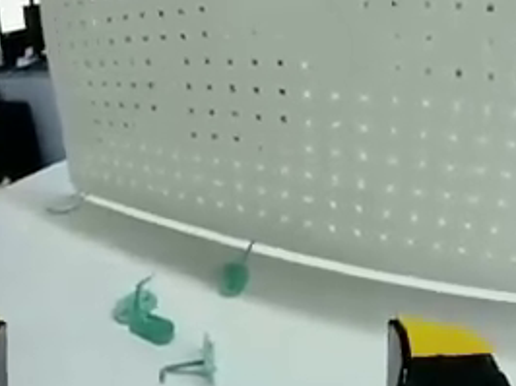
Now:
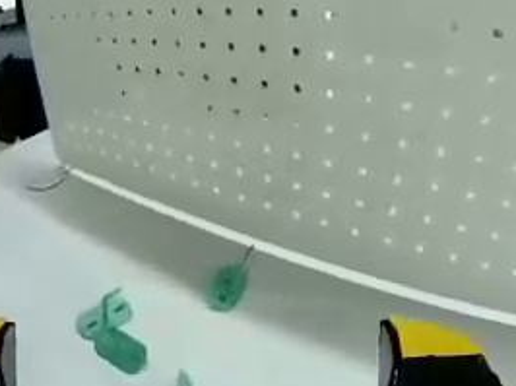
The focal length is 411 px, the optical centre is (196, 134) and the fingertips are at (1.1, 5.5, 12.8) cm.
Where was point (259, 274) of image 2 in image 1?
[258, 269]
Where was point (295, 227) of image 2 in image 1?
[285, 230]
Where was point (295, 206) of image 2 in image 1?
[285, 212]
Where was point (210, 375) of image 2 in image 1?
[227, 343]
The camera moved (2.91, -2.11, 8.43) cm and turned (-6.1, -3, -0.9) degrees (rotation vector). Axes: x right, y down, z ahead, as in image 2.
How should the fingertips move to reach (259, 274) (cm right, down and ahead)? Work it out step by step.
Match in image 1: (258, 269)
Lens distortion: small
Corrected for the turn = (258, 269) rotated by (6.1, 3, 0.9) degrees = (276, 224)
Parallax in y = 224 - 274 = -50 px
Pixels from centre = 224 - 134 = 90 px
Depth = (focal length · move down - pixels from centre · move ahead) / parallax = (411 · (-2.11) - 90 · 8.43) / (-50) = (-867.21 - 758.7) / (-50) = -1625.91 / (-50) = 32.5 cm
Right of the camera ≈ 5.2 cm
Down from the camera ≈ 11.6 cm
From the fingertips = (right, down, depth) - fingertips = (5.2, 11.6, 32.5) - (1.1, 5.5, 12.8) = (4.1, 6.1, 19.7) cm
Is that point where the fingertips would close? no
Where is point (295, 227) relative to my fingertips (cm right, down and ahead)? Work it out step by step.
Match in image 1: (285, 230)
Lens distortion: small
Corrected for the turn = (285, 230) rotated by (6.1, 3, 0.9) degrees = (305, 187)
Parallax in y = 187 - 227 = -40 px
Pixels from centre = 187 - 134 = 53 px
Depth = (focal length · move down - pixels from centre · move ahead) / parallax = (411 · (-2.11) - 53 · 8.43) / (-40) = (-867.21 - 446.79) / (-40) = -1314 / (-40) = 32.9 cm
Right of the camera ≈ 8.2 cm
Down from the camera ≈ 7.7 cm
From the fingertips = (right, down, depth) - fingertips = (8.2, 7.7, 32.9) - (1.1, 5.5, 12.8) = (7.1, 2.2, 20.1) cm
Is that point where the fingertips would close? no
